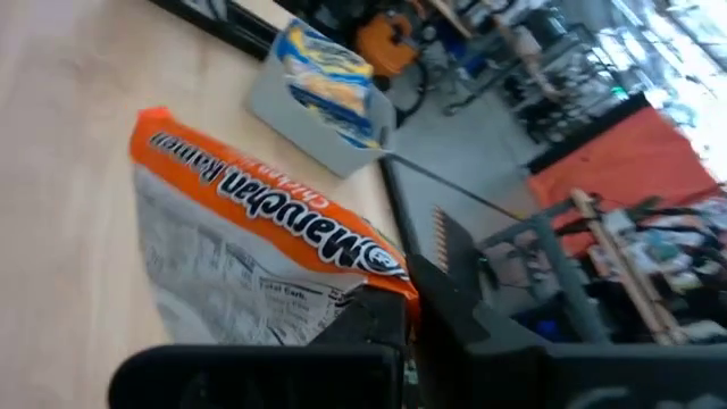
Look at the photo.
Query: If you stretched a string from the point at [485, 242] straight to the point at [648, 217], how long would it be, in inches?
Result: It comes to 40.8 inches.
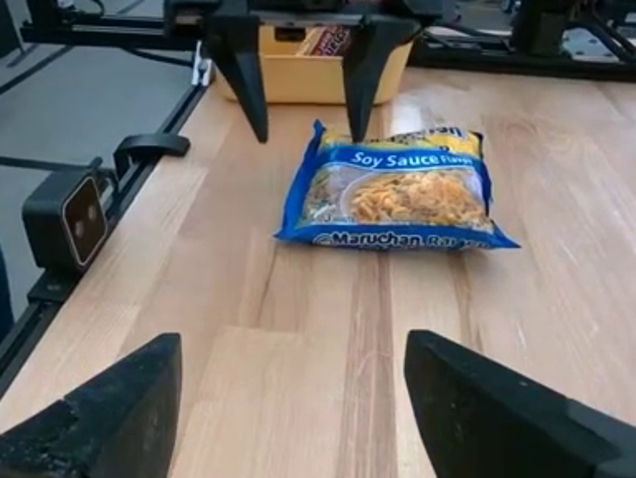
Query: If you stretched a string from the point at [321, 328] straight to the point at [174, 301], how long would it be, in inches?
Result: It comes to 3.3 inches.
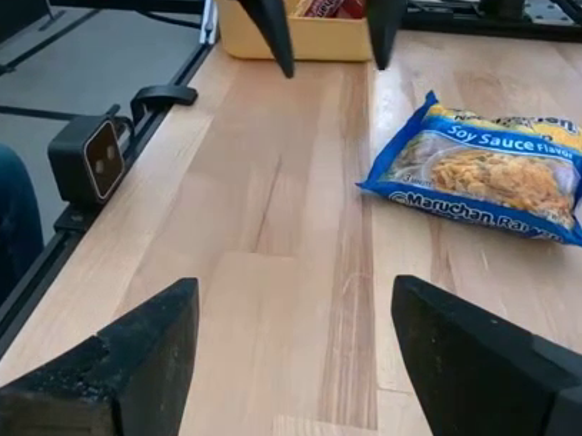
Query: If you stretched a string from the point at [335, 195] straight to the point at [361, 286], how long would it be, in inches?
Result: It comes to 3.4 inches.
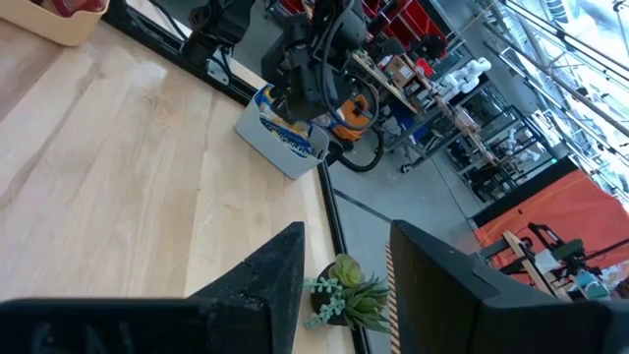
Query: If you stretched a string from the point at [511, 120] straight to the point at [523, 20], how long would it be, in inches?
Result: It comes to 59.3 inches.
